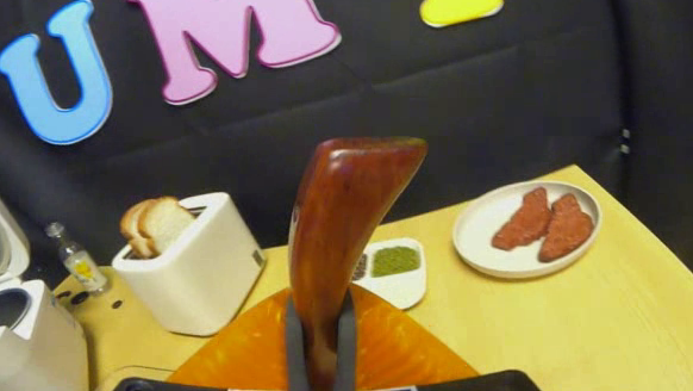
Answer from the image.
**Question:** Depth to the point at 319,135, please.
**Answer:** around 685 millimeters

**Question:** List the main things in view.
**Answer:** Toaster, bread, small bottle, plate of meat, divided dish, reddish-brown handle, colorful letters, table

**Question:** What's the extra depth of the point at 463,204 beyond the point at 318,194?
**Answer:** around 512 millimeters

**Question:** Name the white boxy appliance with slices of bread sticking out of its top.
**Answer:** A toaster

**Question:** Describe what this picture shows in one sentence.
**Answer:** A gripper holds a reddish-brown handled object over a light wooden table set with a toaster holding bread, a plate of meat and a small divided dish, in front of a black backdrop with colorful letters.

**Question:** For the point at 587,191 and the point located at 339,215, which is farther from the camera?
**Answer:** the point at 587,191

**Question:** I want to know how far the point at 200,315 is from the camera.
**Answer:** around 475 millimeters

